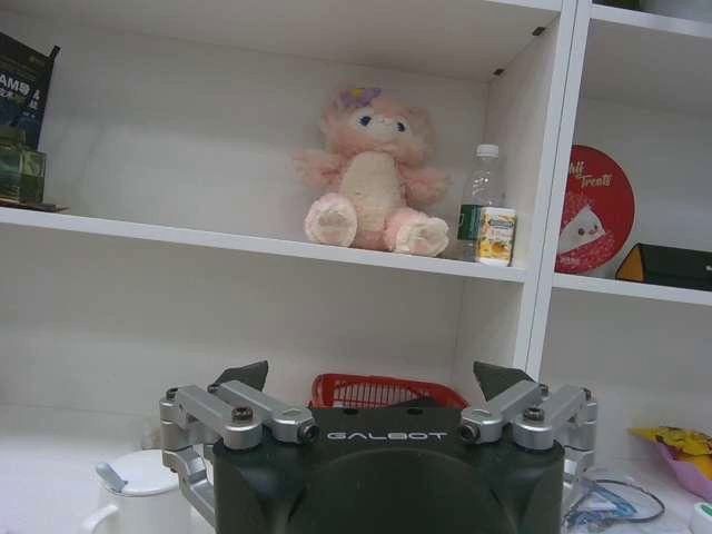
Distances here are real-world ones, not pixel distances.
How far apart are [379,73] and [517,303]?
18.51 inches

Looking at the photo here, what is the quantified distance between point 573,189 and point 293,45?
20.78 inches

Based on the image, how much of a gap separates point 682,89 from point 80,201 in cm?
103.8

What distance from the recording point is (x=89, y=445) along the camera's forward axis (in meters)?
0.663

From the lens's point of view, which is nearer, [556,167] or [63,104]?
[556,167]

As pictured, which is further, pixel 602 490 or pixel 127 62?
pixel 127 62

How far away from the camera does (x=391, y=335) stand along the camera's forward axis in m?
0.804

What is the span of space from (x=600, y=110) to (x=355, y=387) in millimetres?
681

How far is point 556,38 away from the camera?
0.551m

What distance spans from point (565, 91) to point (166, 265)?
2.229ft

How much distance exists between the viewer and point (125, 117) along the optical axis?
2.466 ft

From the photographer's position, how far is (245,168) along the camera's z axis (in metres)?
0.770

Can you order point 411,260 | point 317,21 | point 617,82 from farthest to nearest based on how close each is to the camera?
point 617,82 → point 317,21 → point 411,260

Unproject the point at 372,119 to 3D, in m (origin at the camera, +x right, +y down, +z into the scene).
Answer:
(0.033, -0.235, 0.677)

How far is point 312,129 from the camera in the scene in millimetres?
772

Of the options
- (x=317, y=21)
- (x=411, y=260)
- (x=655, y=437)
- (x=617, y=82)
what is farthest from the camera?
(x=655, y=437)

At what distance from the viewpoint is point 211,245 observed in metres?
0.538

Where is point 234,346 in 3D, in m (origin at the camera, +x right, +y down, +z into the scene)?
(-0.212, 0.138, 0.788)

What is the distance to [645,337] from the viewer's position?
2.743 feet

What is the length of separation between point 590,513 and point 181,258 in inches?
29.19

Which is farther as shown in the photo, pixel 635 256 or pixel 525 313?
pixel 635 256

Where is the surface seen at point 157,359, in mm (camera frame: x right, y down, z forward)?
(-349, 162, 781)

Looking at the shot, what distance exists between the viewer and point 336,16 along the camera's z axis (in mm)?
615
